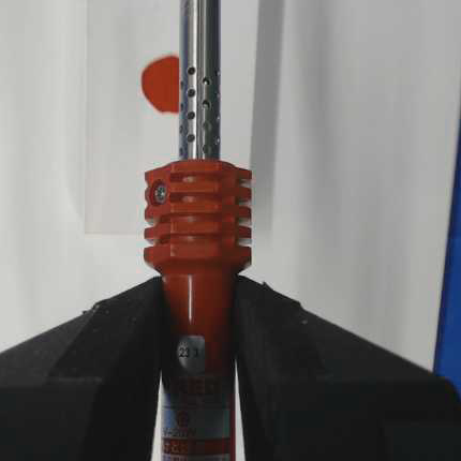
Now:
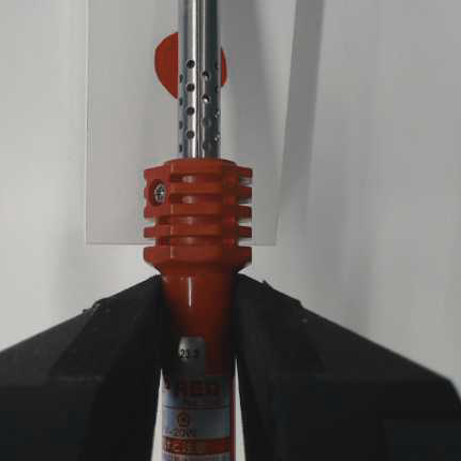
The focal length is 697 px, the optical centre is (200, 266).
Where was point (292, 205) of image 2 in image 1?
[259, 202]
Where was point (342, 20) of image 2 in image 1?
[298, 42]
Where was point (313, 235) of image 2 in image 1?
[279, 228]
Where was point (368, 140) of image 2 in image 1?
[324, 145]
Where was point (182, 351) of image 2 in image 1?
moved
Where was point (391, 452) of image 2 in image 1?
on the gripper
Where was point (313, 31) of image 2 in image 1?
[273, 51]
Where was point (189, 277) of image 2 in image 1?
moved
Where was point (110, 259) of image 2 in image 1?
[101, 251]
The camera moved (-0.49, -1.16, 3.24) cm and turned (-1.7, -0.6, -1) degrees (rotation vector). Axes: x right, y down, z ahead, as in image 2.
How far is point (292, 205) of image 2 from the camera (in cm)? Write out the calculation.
Same point in image 1: (259, 202)
Lens distortion: small
Without the rotation = (259, 202) rotated by (1.7, 0.6, 1) degrees = (268, 182)
Shift in x = 268 − 292 = -24 px
Pixels from centre = 268 − 200 = 68 px
Depth = (focal length × move right − pixels from centre × move ahead) / shift = (697 × (-0.49) − 68 × 3.24) / (-24) = (-341.53 − 220.32) / (-24) = -561.85 / (-24) = 23.4 cm
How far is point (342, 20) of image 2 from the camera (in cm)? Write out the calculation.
Same point in image 1: (298, 42)
Lens distortion: small
Without the rotation = (298, 42) rotated by (1.7, 0.6, 1) degrees = (311, 20)
Shift in x = 311 − 342 = -31 px
Pixels from centre = 311 − 200 = 111 px
Depth = (focal length × move right − pixels from centre × move ahead) / shift = (697 × (-0.49) − 111 × 3.24) / (-31) = (-341.53 − 359.64) / (-31) = -701.17 / (-31) = 22.6 cm
